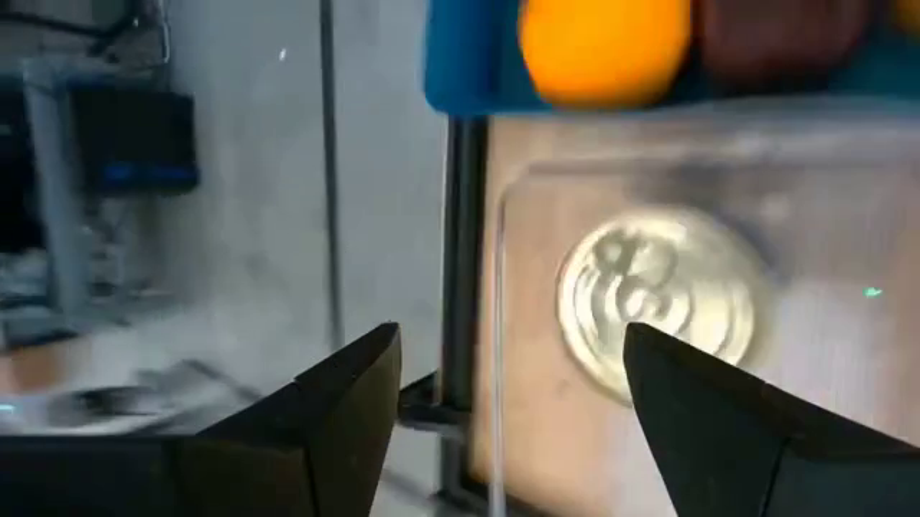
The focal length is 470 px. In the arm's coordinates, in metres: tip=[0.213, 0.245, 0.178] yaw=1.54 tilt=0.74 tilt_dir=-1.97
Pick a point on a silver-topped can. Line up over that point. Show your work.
Silver-topped can: at (661, 300)
Where the gripper would land: (690, 276)
Offset right in the picture ≈ -0.013 m
Offset up in the picture ≈ -0.013 m
Picture right, in the arm's axes = (cos(yaw), sin(yaw)) = (cos(1.54), sin(1.54)) = (0.031, 1.000)
Picture up, in the arm's axes = (-sin(yaw), cos(yaw)) = (-1.000, 0.031)
Move = offset right × picture right + offset up × picture up = -0.013 × (0.031, 1.000) + (-0.013) × (-1.000, 0.031) = (0.013, -0.013) m
Goal = tip + move = (0.213, 0.245) + (0.013, -0.013) = (0.226, 0.232) m
Length of the move = √(0.013² + (-0.013)²) = 0.018 m
Lined up already (within 0.02 m)? 0.018 < 0.02, so yes
